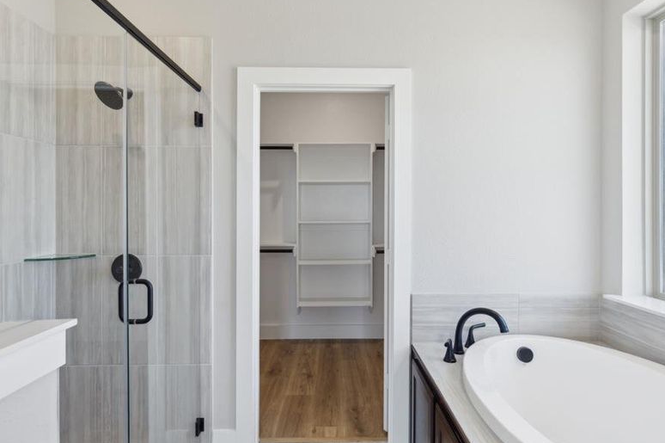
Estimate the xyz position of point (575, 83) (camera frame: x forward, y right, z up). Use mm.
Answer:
(2213, 1359, 774)

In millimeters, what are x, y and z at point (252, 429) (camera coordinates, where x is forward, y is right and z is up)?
(2263, -433, -1125)

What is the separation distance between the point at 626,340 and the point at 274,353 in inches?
106

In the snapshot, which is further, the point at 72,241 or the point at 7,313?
the point at 72,241

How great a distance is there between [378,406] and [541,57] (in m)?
2.39

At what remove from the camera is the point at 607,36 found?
217cm

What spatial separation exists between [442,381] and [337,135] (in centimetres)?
261

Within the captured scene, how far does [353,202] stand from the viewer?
3931mm

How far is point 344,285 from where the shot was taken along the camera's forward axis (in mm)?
3984

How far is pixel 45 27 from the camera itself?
1.03m

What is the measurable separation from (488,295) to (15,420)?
2.04m

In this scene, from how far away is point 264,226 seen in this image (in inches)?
157

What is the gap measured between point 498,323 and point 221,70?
196cm

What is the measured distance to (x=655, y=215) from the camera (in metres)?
2.07

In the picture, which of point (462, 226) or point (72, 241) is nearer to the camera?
point (72, 241)

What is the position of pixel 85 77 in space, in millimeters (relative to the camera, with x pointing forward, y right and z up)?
(1197, -717, 418)

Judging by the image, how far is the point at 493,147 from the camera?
2.23 meters

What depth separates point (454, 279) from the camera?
2260mm

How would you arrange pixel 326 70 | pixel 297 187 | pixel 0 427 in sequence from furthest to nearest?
pixel 297 187
pixel 326 70
pixel 0 427

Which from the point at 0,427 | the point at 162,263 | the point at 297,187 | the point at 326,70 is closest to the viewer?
the point at 0,427

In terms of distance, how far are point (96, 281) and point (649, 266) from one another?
253 centimetres

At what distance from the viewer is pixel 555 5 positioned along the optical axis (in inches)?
86.2

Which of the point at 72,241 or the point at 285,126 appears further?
the point at 285,126
